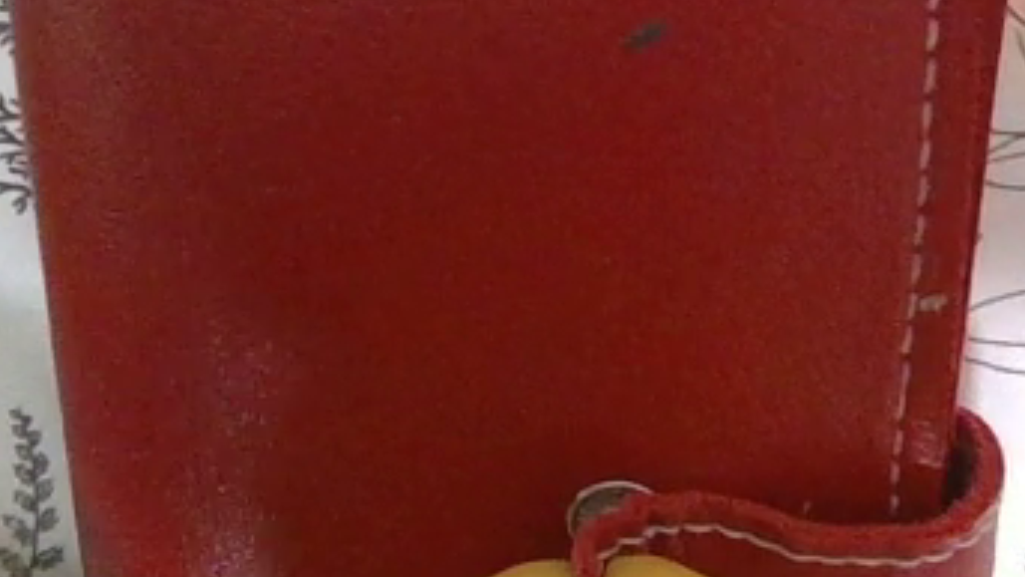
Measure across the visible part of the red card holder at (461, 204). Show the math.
Physical span ≈ 7.4 cm
Edges: (51, 324), (962, 319)
Apparent span = √((962 − 51)² + (324 − 319)²) = 911 px
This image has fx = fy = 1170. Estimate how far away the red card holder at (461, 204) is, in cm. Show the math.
Distance = focal length × physical span ÷ apparent span = 1170 × 7.4 ÷ 911 = 9.5 cm
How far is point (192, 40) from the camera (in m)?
0.085
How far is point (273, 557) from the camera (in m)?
0.097
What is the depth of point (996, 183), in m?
0.100
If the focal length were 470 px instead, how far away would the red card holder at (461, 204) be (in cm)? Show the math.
Distance = focal length × physical span ÷ apparent span = 470 × 7.4 ÷ 911 = 3.8 cm
